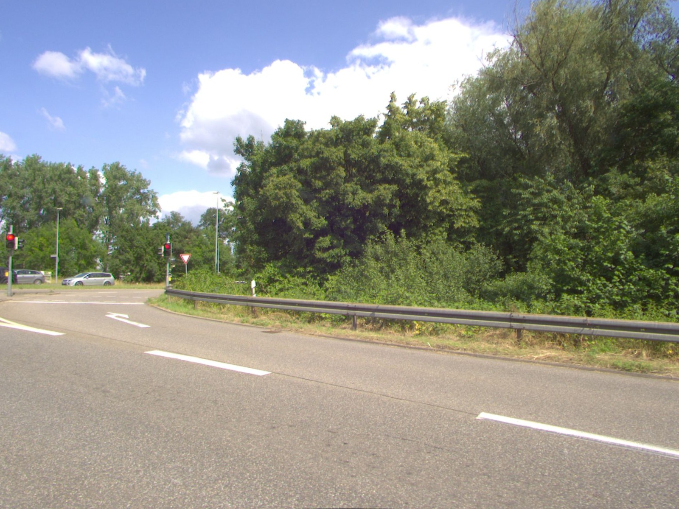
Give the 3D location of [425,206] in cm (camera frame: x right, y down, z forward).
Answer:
(487, -259, 2340)

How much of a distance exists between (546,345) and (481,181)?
56.1ft

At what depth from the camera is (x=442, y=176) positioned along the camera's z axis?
23.0 meters

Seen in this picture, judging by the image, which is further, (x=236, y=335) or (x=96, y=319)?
(x=96, y=319)

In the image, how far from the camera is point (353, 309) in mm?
10506

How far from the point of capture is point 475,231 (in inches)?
948

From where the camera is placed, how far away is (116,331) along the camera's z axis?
991cm

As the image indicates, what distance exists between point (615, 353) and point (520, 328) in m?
1.68

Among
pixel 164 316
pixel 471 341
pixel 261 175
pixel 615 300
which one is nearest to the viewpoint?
pixel 471 341

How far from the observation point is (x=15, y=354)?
7.17 metres

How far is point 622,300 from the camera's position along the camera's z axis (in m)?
9.88

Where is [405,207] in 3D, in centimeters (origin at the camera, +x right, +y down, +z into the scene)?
(393, -271, 2485)

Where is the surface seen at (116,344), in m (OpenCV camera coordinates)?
(-4.36, 1.69, 8.20)

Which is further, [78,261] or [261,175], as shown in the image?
[78,261]

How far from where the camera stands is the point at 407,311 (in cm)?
953

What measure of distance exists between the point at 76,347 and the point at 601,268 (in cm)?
1221

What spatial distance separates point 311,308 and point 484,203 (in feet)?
55.9

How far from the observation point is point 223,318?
1332 centimetres

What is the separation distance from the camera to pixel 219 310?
15392mm

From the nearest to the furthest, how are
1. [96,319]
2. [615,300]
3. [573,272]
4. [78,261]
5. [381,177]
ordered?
[615,300]
[573,272]
[96,319]
[381,177]
[78,261]

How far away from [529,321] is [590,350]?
51.0 inches

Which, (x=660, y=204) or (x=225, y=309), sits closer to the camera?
(x=660, y=204)

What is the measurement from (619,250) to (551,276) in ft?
6.05
